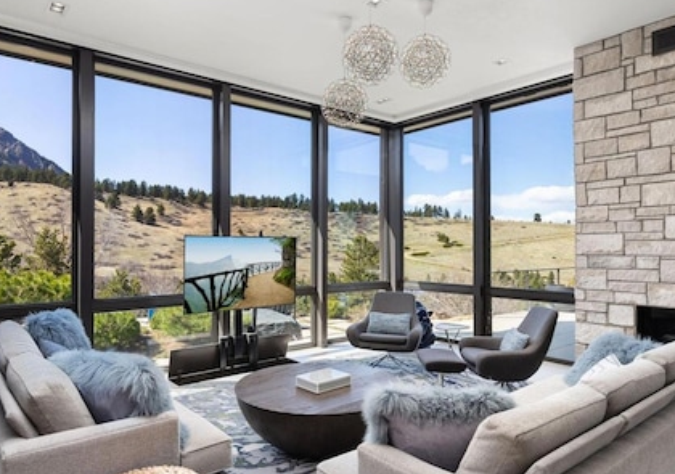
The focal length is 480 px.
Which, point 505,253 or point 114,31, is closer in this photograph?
point 114,31

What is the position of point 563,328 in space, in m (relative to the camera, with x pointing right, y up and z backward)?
(2.42, -1.00, -5.25)

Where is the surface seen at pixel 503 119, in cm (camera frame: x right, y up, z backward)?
(196, 138, -587)

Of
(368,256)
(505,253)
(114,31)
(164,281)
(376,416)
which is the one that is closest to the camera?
(376,416)

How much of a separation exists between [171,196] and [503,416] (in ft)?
13.7

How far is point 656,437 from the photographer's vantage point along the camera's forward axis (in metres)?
1.87

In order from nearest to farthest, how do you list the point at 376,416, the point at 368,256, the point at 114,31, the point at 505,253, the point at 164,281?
the point at 376,416
the point at 114,31
the point at 164,281
the point at 505,253
the point at 368,256

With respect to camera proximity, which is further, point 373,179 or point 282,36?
point 373,179

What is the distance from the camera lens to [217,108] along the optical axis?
5.24 m

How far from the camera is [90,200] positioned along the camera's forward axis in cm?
430

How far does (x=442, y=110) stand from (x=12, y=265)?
17.1ft

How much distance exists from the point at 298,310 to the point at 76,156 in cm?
306

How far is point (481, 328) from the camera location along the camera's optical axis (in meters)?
5.89

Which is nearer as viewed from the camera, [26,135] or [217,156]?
[26,135]

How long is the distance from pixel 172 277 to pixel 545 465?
4.19 meters

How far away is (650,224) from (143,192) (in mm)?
4657

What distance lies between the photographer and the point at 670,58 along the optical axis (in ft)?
13.6

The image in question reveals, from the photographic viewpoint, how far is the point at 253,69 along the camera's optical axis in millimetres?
5015

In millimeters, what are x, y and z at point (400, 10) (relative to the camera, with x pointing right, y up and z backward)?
(480, 1751, -3823)

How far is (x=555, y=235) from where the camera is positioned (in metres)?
5.29

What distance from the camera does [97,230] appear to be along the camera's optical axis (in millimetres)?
4395

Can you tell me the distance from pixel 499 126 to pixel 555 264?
5.89 ft

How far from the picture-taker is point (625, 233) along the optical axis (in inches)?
172
